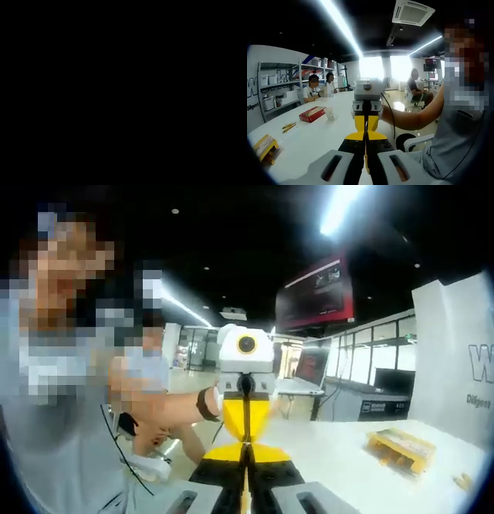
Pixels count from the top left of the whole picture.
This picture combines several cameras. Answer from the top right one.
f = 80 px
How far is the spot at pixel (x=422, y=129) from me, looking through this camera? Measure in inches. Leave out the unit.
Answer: 51.6
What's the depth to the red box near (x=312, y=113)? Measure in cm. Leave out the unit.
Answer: 51.6
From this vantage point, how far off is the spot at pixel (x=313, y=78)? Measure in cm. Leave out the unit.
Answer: 128.2
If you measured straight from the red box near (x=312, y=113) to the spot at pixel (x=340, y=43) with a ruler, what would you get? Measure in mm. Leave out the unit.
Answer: 3603
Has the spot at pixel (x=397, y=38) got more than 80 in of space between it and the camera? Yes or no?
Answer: yes
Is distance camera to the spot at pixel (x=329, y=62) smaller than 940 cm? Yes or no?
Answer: yes
